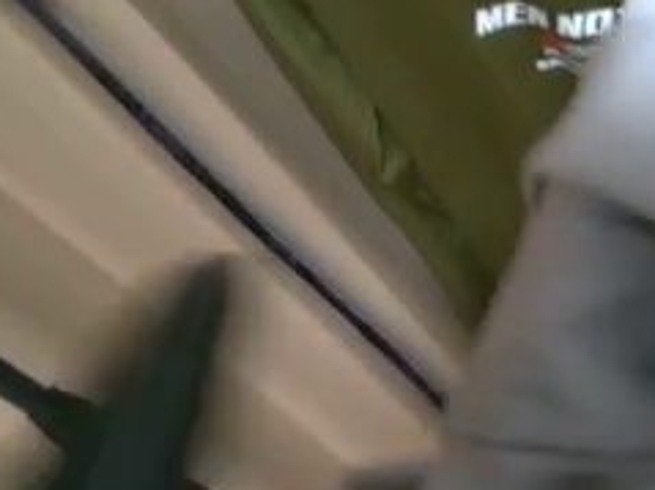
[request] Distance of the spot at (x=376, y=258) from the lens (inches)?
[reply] The camera is 33.5 inches from the spot at (x=376, y=258).
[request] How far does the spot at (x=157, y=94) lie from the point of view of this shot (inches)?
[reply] Approximately 27.3 inches.
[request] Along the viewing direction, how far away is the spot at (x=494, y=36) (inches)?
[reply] The camera is 25.3 inches from the spot at (x=494, y=36).
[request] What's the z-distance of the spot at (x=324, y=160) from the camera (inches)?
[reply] 31.4 inches from the camera.
